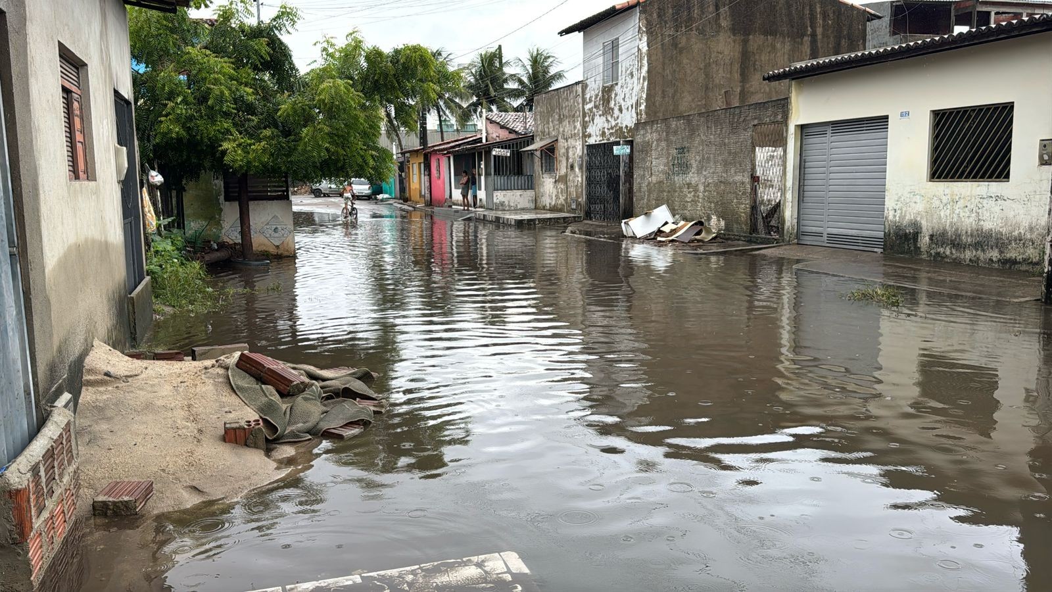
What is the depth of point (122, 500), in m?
4.324
